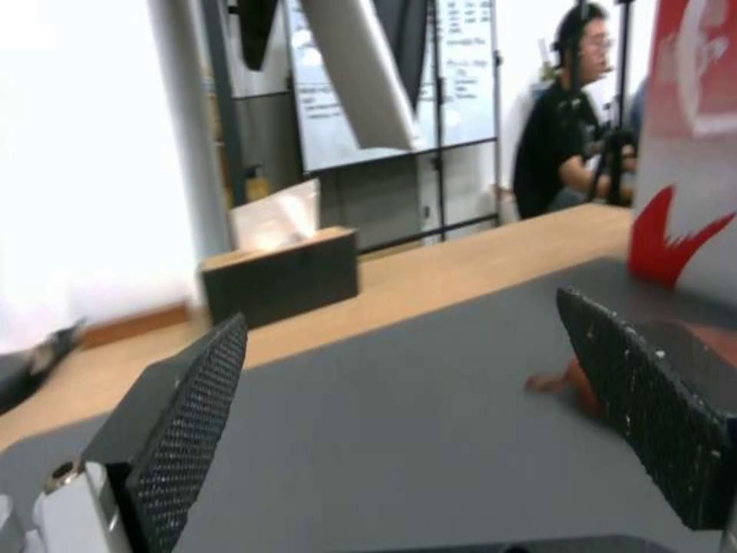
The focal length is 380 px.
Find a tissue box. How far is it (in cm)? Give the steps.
Position in the image: (280, 272)
Edge pixels: (206, 299), (358, 261)
Size in the image = sqrt((358 - 206)^2 + (299 - 261)^2) = 157 px
Real size ≈ 20.8 cm
Depth = focal length * real size / size in the image = 380 * 20.8 / 157 = 50.3 cm
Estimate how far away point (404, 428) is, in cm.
32.2
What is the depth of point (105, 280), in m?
0.596
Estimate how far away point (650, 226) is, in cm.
45.6
